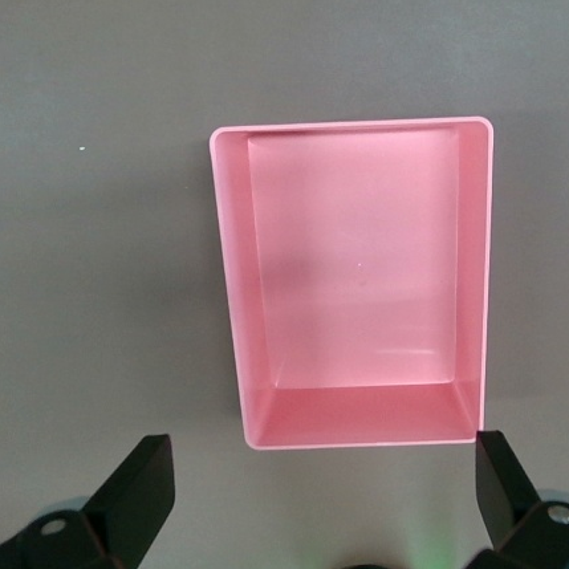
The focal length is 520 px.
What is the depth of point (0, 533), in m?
0.669
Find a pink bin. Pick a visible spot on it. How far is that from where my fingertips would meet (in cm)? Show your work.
Where the fingertips would meet: at (324, 441), depth ≈ 16.4 cm
Pink bin: at (357, 222), depth ≈ 55.2 cm
Ahead = object depth - fingertip depth = 55.2 - 16.4 = 38.8 cm
Right of the fingertips ≈ 1.0 cm
Down from the fingertips ≈ -9.4 cm
Total distance = √(ahead² + right² + down²) = √(38.8² + 1.0² + (-9.4)²) = 39.9 cm
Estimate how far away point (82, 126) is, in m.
0.523
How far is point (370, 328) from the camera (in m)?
0.588
